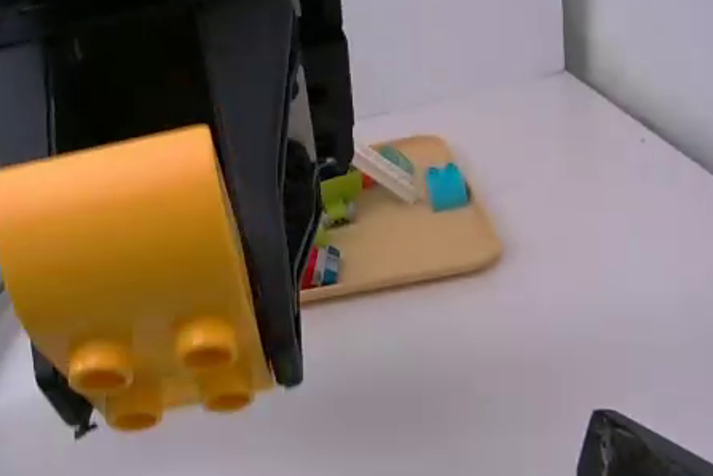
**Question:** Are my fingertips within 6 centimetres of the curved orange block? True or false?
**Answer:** True

